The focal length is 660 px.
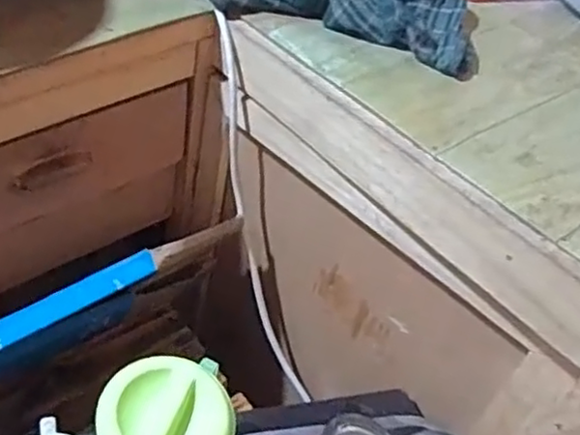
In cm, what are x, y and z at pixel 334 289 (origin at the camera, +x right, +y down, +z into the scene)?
(5.0, 9.0, 88.5)

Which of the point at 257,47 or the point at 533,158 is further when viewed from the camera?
the point at 257,47

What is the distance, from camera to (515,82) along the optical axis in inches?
30.52

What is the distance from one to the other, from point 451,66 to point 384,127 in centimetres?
12.8

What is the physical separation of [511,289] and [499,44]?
32.9cm

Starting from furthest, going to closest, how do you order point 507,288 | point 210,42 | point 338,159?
point 210,42, point 338,159, point 507,288

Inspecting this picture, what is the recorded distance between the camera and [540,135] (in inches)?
28.08

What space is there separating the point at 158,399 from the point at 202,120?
1.583ft

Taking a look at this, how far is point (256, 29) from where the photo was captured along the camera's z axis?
79.8 cm

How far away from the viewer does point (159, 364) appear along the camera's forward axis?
0.565 metres

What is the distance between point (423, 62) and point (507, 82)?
87mm

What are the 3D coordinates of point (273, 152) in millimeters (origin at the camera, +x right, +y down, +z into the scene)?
(-26, -83, 855)

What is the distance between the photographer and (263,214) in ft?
3.035

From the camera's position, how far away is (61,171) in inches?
31.24

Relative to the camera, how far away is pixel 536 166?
675 millimetres

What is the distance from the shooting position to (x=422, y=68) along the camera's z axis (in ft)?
2.535

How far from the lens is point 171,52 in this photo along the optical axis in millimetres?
803

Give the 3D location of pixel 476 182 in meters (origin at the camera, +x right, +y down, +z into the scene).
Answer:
(0.159, -0.033, 0.647)

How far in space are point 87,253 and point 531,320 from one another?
0.625 m

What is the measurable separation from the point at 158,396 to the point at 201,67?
1.545 ft

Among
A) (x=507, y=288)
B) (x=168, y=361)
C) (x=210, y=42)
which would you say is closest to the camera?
(x=168, y=361)

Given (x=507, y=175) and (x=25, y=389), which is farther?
(x=25, y=389)
